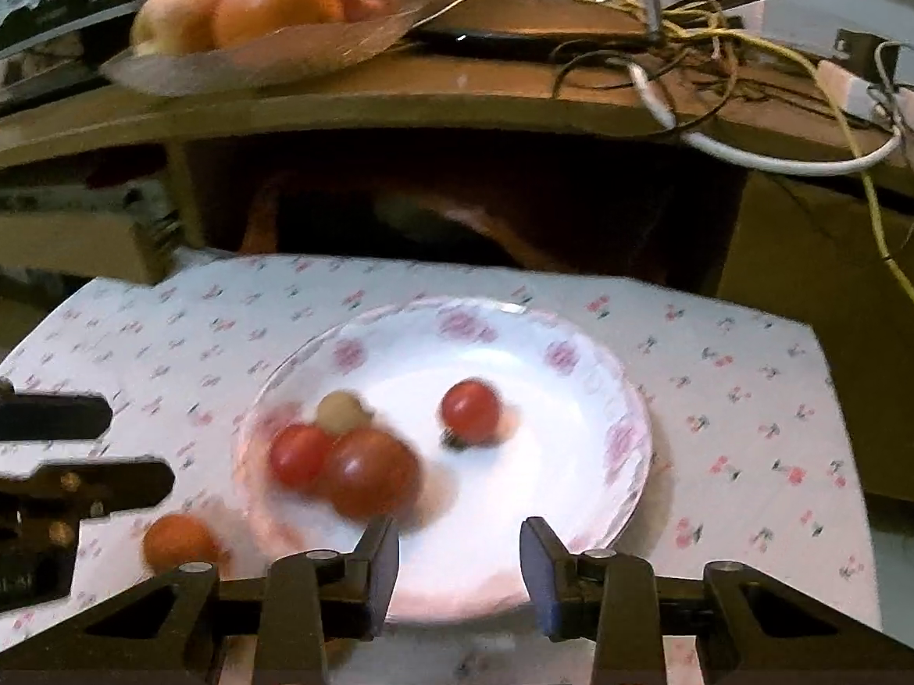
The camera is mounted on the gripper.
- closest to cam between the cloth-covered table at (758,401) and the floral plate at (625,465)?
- the floral plate
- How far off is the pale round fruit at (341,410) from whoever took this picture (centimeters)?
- roughly 26.9 cm
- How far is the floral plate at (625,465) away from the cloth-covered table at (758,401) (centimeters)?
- roughly 11.4 cm
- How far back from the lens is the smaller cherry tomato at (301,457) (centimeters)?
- roughly 24.3 cm
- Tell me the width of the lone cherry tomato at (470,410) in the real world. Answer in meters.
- roughly 0.030 m
